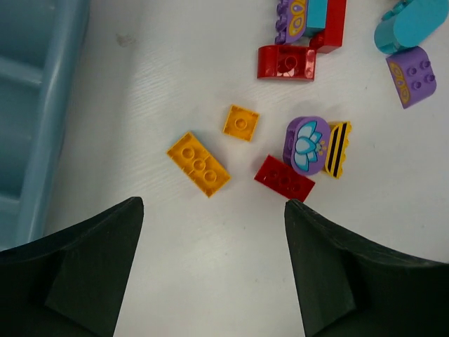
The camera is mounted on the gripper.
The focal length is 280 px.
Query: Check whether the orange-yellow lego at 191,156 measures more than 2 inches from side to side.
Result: No.
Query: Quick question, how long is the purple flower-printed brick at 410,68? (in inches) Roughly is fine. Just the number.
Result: 2
